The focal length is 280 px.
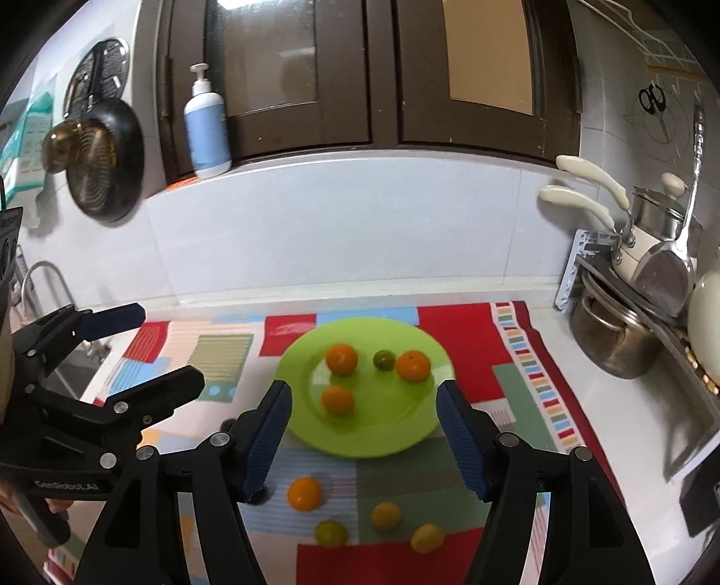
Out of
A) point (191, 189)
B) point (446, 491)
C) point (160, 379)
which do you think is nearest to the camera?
point (160, 379)

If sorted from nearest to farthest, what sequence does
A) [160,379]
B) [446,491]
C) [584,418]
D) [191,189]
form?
1. [160,379]
2. [446,491]
3. [584,418]
4. [191,189]

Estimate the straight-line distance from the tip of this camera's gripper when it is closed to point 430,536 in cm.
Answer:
15.8

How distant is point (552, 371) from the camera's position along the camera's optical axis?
0.32m

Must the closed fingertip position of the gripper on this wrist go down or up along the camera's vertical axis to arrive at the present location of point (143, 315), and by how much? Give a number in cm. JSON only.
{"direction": "up", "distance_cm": 3.2}

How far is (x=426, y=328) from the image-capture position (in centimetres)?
40.4

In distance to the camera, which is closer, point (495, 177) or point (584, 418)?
point (584, 418)

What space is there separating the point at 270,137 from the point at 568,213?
49.8cm

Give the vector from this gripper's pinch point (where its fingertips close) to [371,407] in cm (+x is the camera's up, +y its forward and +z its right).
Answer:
(-7.4, 17.2, 0.8)

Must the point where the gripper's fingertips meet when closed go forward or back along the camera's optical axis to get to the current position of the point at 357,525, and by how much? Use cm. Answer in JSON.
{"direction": "forward", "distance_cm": 6.4}

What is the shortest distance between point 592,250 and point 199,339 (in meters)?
0.69

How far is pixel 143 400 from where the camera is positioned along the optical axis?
8.5cm

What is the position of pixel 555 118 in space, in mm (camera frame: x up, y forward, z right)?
(338, 313, 338)

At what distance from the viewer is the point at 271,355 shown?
1.248 ft

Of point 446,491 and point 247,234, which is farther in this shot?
point 247,234

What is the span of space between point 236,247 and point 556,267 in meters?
0.55

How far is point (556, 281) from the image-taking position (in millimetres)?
432

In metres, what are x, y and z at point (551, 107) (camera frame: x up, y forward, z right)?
(0.354, 0.301, 0.329)

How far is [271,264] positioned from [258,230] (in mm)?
59

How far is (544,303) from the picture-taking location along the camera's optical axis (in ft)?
1.44

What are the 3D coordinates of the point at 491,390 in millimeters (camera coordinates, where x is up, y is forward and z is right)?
(-102, 312, 160)

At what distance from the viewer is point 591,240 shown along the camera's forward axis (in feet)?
1.11

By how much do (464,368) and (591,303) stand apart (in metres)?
0.23

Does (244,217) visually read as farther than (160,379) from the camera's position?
Yes

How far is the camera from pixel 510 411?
28.4 cm

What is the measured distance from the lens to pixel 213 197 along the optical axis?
0.33m

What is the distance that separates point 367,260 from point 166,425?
1.216ft
